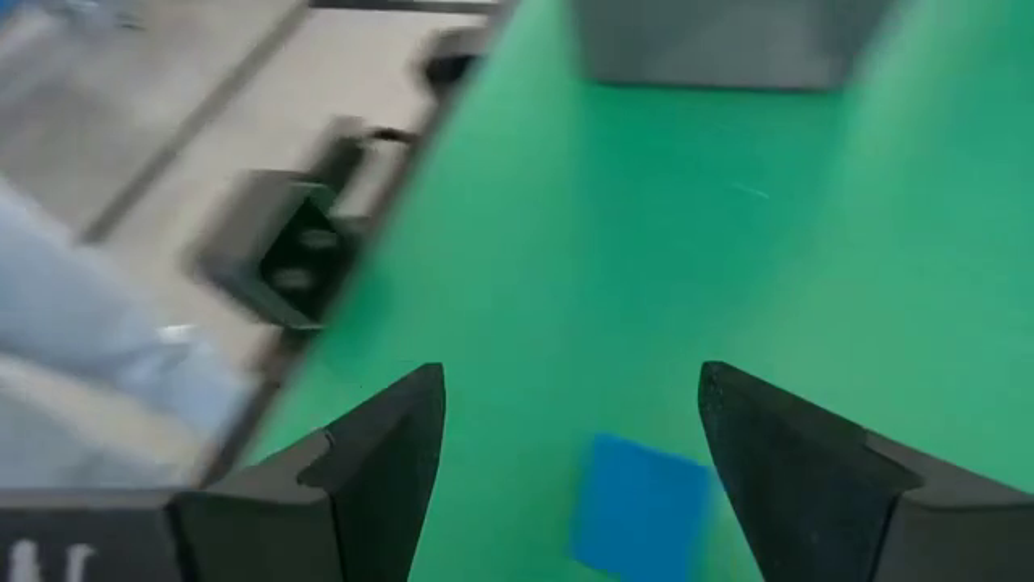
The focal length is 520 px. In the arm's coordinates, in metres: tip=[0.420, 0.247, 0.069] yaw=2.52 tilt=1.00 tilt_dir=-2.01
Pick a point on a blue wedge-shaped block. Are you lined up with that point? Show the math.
Blue wedge-shaped block: at (640, 508)
Where the gripper would land if lowered vertically: (609, 471)
Error right in the image ~ 0.008 m
Error up in the image ~ -0.011 m
Image right, in the arm's axes = (cos(yaw), sin(yaw)) = (cos(2.52), sin(2.52)) = (-0.813, 0.582)
Image up, in the arm's axes = (-sin(yaw), cos(yaw)) = (-0.582, -0.813)
Move = error right * image right + error up * image up = 0.008 * (-0.813, 0.582) + (-0.011) * (-0.582, -0.813) = (0.000, 0.014) m
Goal = tip + move = (0.420, 0.247) + (0.000, 0.014) = (0.420, 0.261) m
Distance to move = sqrt(0.000**2 + 0.014**2) = 0.014 m
Lined up (within 0.02 m)? 0.014 < 0.02, so yes
